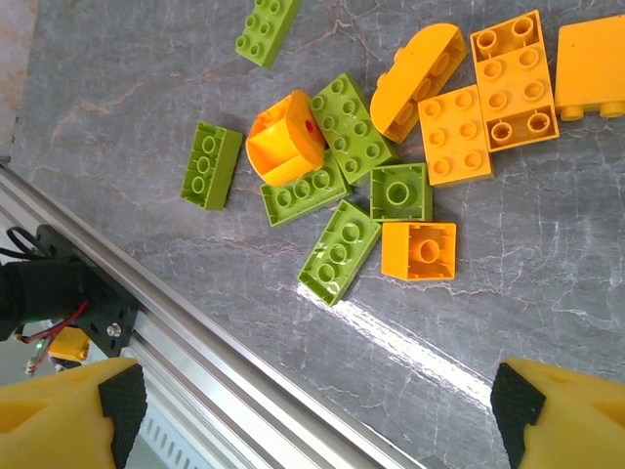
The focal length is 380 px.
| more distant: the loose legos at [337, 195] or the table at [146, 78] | The table |
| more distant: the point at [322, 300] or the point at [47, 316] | The point at [47, 316] |
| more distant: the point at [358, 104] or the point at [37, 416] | The point at [358, 104] |
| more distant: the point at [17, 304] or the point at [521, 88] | The point at [17, 304] |
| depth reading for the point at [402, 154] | 236 mm |
